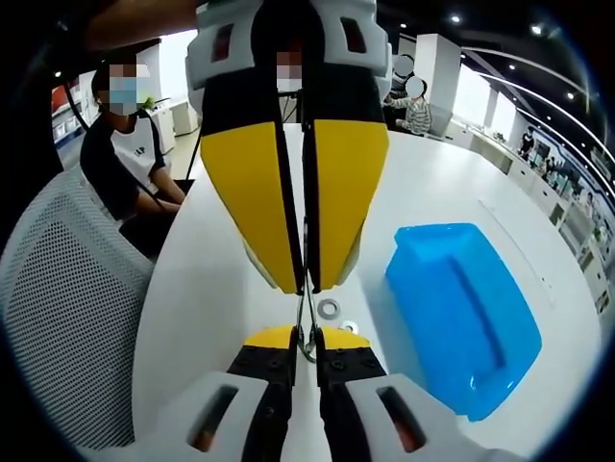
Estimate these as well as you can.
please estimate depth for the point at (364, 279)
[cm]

Somewhere near 18.6cm.

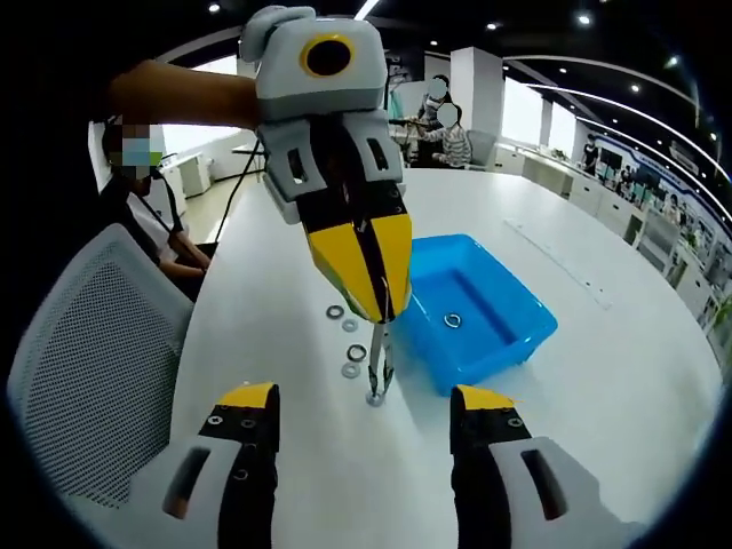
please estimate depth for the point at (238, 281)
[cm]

Somewhere near 29.3cm.

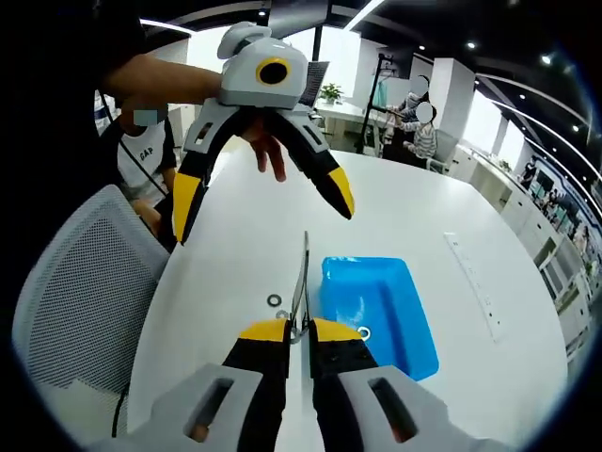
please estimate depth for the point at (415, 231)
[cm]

Somewhere near 39.9cm.

